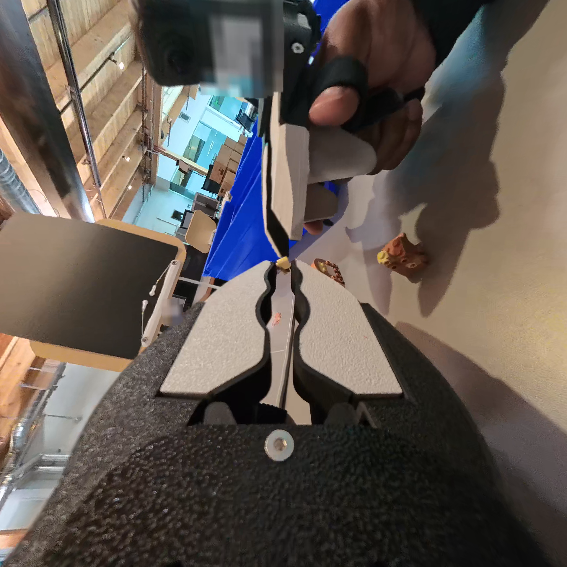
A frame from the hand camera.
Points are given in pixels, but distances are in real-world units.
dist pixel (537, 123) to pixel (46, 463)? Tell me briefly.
Pixel (537, 123) and pixel (46, 463) are 7.766 metres apart.
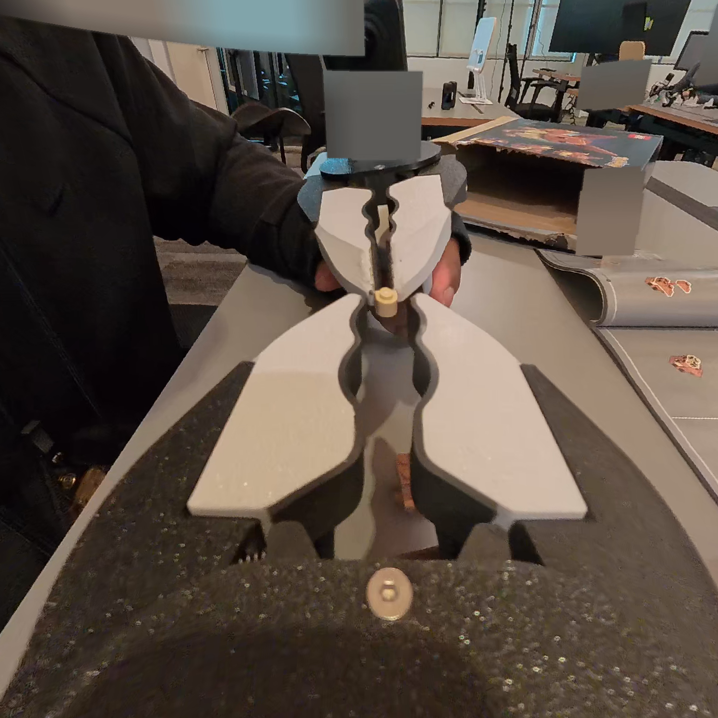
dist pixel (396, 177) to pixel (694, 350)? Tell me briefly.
Pixel (396, 177) and pixel (694, 350) are 0.260 metres apart.
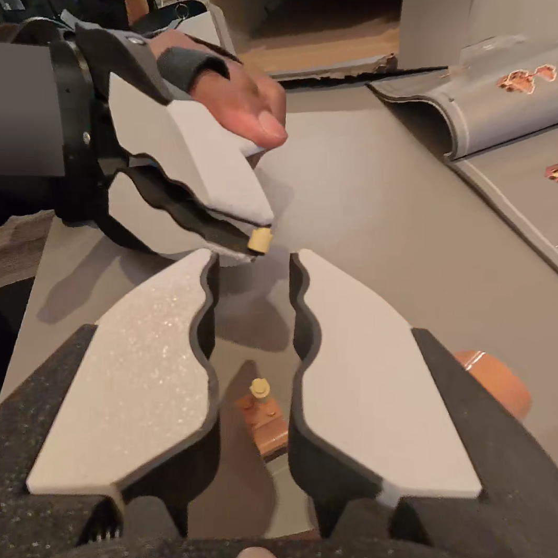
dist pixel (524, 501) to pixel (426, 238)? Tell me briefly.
Pixel (524, 501) and pixel (426, 238) are 0.207 metres apart.
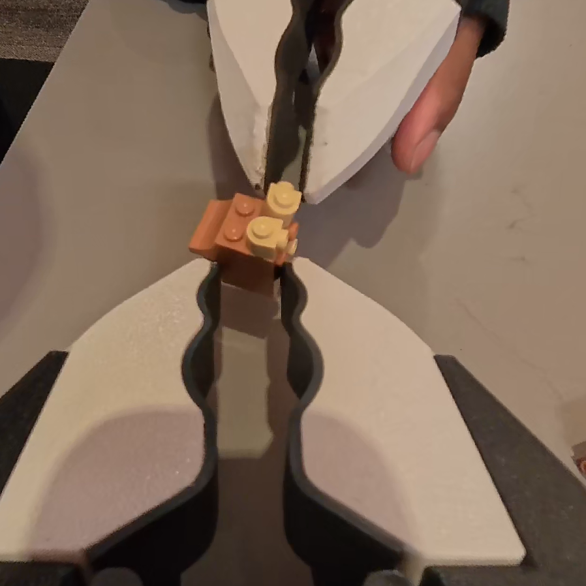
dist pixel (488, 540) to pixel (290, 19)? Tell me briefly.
Pixel (488, 540) and pixel (290, 19) are 0.121 metres apart.
